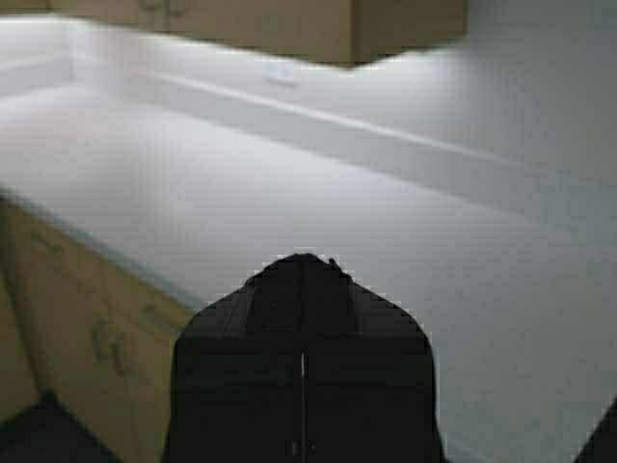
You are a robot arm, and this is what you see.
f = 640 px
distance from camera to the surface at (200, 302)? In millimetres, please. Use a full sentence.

Relative to the camera, the surface at (200, 302) sits at a depth of 958 mm.

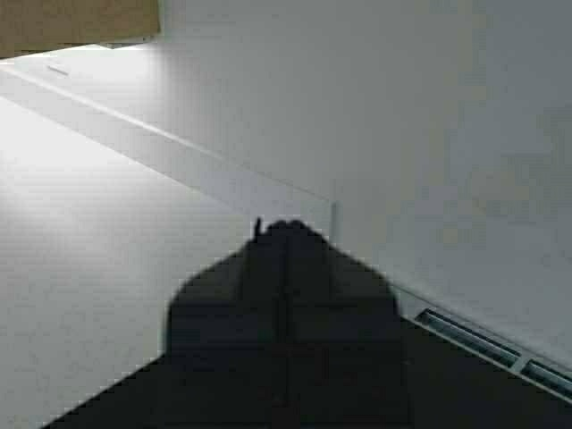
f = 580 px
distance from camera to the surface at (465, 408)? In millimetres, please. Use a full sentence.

Relative to the camera, the surface at (465, 408) sits at a depth of 711 mm.

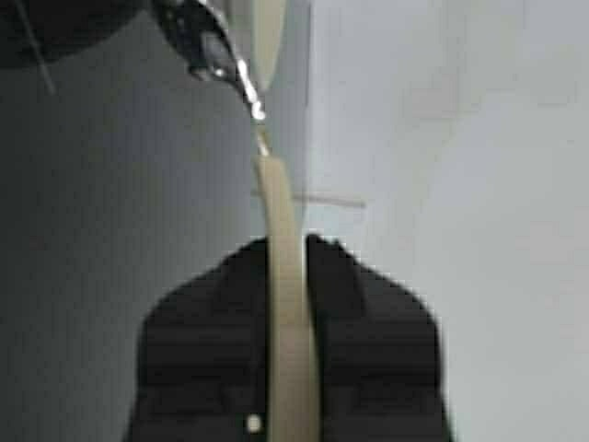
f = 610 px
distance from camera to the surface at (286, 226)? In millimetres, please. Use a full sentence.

Relative to the camera, the surface at (286, 226) sits at a depth of 117 mm.

